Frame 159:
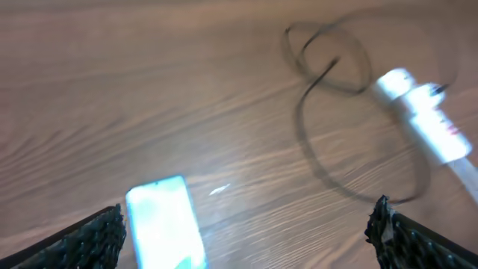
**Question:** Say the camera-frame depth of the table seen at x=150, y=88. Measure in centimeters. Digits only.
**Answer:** 40.1

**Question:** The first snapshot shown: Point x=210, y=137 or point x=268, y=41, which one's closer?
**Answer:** point x=210, y=137

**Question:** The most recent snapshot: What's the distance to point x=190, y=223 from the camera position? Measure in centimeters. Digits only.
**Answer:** 31.8

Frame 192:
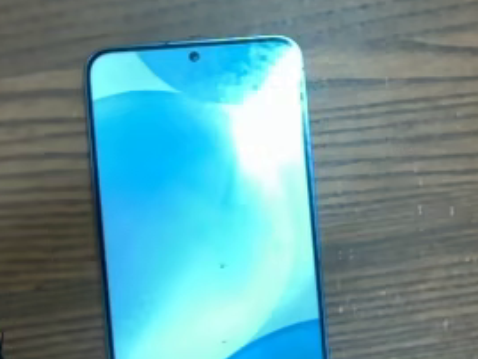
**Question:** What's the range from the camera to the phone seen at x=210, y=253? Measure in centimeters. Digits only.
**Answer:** 20.7

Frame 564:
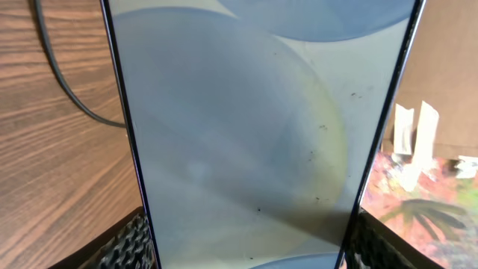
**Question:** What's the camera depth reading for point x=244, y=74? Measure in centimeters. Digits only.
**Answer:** 7.0

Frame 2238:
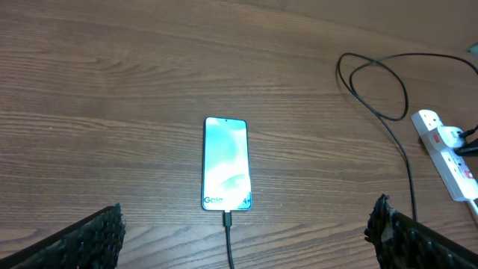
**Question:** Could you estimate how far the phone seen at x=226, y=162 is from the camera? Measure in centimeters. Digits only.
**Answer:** 39.3

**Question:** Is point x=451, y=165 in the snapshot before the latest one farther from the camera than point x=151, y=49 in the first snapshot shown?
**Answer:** yep

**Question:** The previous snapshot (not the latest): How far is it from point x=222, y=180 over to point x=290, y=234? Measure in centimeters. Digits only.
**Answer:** 3.6

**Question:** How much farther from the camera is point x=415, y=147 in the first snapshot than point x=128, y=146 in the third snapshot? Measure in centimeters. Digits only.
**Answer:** 15.9

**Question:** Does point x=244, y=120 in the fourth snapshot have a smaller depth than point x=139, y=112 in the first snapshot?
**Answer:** nope

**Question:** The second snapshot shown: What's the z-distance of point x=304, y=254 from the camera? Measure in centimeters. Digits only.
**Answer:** 20.9

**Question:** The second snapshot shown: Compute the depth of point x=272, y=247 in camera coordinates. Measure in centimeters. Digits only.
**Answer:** 20.9

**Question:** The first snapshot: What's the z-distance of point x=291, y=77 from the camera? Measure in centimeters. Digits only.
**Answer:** 48.0

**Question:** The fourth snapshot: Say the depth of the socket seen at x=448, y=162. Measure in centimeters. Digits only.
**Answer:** 50.2

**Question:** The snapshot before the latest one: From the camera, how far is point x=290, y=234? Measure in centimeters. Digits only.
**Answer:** 9.4

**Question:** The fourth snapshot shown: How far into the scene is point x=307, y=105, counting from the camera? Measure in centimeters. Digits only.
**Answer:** 50.4

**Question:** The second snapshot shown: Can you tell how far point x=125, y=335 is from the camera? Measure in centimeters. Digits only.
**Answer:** 20.6

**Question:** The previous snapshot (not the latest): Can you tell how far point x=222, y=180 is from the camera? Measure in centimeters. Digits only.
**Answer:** 8.5

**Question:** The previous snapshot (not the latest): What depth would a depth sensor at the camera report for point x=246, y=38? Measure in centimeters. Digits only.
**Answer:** 6.6

